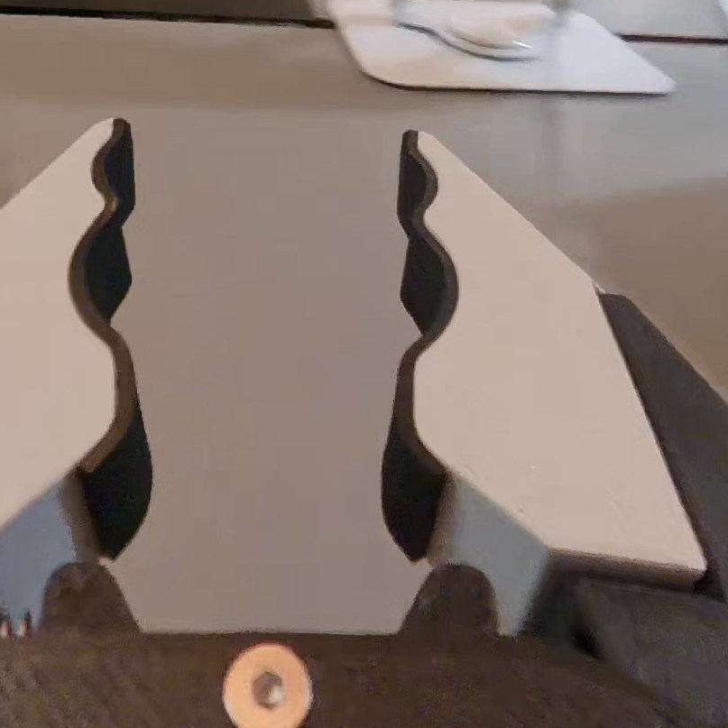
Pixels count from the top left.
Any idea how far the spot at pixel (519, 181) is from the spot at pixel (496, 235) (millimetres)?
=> 310mm
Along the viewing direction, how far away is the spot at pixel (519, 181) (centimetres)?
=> 39.3cm
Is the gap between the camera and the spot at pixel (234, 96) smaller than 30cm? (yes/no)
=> No
